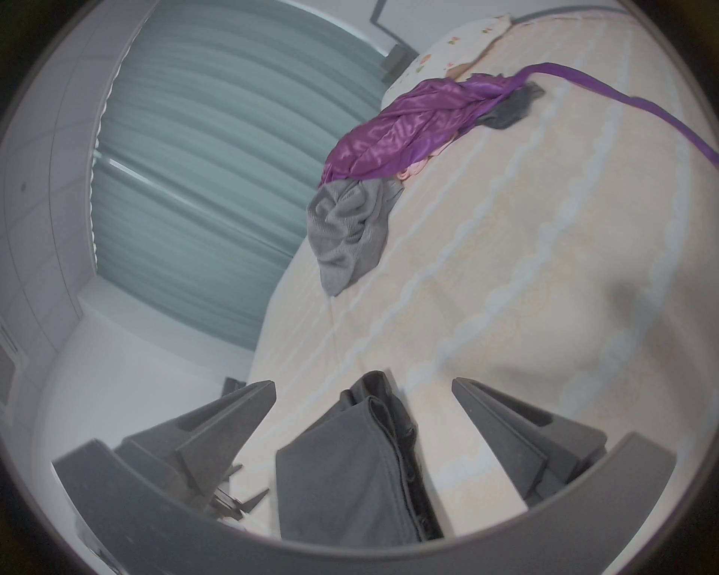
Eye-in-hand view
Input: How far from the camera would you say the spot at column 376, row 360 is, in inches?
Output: 8 in
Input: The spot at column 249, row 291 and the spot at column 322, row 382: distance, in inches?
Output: 75 in
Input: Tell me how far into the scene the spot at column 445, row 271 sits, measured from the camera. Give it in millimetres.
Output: 167 mm
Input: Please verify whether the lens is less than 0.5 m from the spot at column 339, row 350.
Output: yes
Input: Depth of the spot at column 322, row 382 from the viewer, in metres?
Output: 0.27 m
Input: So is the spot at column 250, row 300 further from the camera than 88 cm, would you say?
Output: yes
